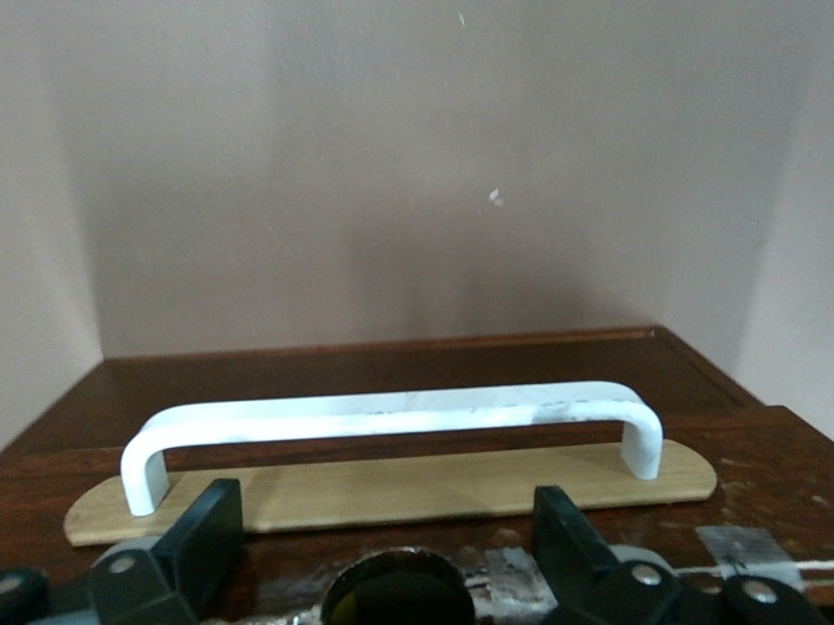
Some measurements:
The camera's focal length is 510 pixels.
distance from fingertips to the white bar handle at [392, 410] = 4 cm.
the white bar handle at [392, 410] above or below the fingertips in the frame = Above.
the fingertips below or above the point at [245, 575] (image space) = Above.
